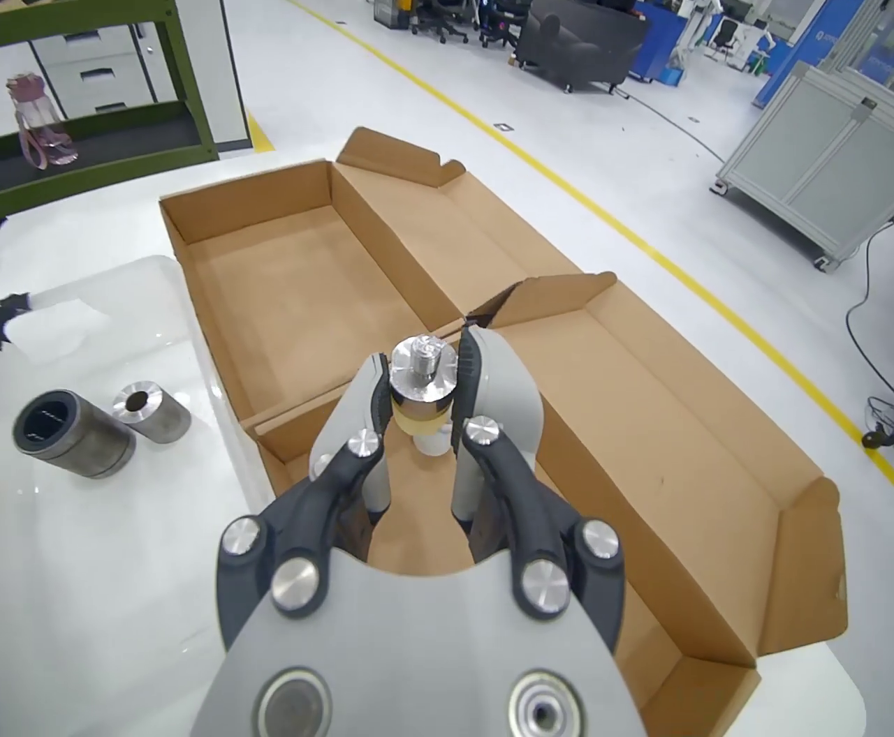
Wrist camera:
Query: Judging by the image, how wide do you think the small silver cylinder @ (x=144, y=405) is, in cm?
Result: 4.0 centimetres.
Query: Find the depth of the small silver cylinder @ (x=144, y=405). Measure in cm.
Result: 27.2 centimetres.
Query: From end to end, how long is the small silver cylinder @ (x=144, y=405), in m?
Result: 0.061 metres.
